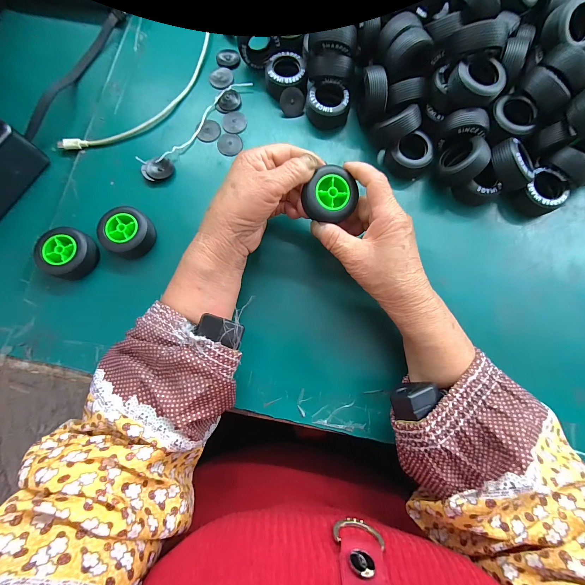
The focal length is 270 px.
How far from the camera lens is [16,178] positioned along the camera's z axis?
0.28 m

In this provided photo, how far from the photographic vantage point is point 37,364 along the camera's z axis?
0.26m

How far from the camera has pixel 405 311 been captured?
218 mm

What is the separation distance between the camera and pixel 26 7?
0.36 m

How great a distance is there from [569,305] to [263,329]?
1.051ft

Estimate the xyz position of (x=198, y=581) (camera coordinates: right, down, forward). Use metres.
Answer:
(-0.048, 0.147, 0.140)

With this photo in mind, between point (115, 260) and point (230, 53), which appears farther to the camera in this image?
point (230, 53)

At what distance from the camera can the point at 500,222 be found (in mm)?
302

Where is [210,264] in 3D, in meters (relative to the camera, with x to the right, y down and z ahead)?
(-0.065, -0.022, 0.217)

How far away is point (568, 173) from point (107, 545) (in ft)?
1.57

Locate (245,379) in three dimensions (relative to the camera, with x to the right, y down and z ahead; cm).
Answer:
(-4.4, 8.2, 26.0)

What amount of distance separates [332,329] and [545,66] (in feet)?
1.08

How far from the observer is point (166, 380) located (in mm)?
189

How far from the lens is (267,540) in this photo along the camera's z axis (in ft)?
0.54

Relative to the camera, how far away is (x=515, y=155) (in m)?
0.26

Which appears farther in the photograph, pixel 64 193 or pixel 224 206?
pixel 64 193

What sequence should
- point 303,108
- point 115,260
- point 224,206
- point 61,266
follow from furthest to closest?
point 303,108 > point 115,260 > point 61,266 > point 224,206

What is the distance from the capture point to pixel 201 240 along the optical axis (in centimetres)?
21.7

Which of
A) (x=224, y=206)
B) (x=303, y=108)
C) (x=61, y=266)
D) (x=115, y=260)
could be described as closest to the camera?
(x=224, y=206)

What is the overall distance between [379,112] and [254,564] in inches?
15.22

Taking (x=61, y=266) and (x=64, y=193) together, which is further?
(x=64, y=193)

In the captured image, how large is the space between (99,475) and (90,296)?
0.18 metres

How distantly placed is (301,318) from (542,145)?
1.012ft
